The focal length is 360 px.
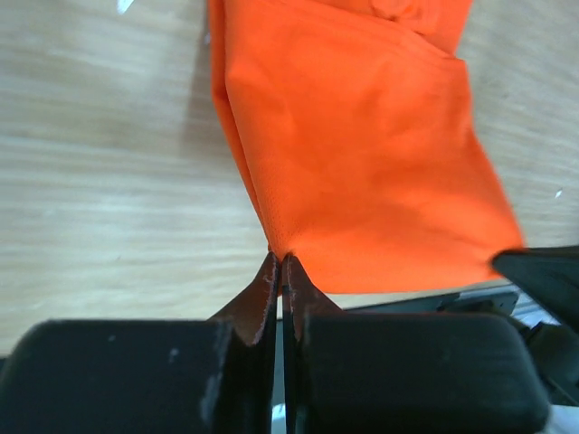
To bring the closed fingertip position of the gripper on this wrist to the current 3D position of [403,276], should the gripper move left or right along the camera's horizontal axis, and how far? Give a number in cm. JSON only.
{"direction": "right", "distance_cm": 7.4}

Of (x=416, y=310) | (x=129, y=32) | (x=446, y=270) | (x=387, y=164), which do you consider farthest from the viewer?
(x=416, y=310)

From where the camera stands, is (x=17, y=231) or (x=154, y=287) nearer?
(x=17, y=231)

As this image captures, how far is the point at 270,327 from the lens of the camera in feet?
0.25

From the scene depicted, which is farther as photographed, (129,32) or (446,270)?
(446,270)

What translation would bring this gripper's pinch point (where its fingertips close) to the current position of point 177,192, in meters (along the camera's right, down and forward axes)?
(-0.072, -0.036, 0.089)

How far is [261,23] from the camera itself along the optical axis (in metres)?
0.22

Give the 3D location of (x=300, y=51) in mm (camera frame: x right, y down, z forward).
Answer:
(7, -112, 238)

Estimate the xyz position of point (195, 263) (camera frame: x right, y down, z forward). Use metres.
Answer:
(-0.070, 0.033, 0.265)

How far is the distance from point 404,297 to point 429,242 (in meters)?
0.21

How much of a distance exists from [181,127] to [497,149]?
0.35m

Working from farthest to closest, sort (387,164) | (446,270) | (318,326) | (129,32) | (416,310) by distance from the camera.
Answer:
(416,310)
(387,164)
(446,270)
(129,32)
(318,326)

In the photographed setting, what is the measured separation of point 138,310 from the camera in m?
0.26

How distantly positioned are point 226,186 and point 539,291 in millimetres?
233

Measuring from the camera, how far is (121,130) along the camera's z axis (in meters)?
0.21

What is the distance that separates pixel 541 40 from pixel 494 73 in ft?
0.24

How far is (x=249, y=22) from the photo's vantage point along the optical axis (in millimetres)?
213

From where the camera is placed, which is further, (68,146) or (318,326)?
(68,146)

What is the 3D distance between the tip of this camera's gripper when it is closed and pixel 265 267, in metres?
0.02

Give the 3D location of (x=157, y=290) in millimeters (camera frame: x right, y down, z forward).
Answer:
(-96, 52, 258)

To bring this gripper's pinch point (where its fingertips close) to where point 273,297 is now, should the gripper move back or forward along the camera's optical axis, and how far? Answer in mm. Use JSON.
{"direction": "back", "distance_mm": 50}

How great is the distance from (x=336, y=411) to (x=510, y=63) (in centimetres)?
43.3

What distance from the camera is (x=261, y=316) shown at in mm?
83

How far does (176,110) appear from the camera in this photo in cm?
21.9

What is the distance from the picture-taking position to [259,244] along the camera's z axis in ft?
0.94

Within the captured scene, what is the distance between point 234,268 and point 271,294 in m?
0.19

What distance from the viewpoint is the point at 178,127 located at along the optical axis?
0.22 metres
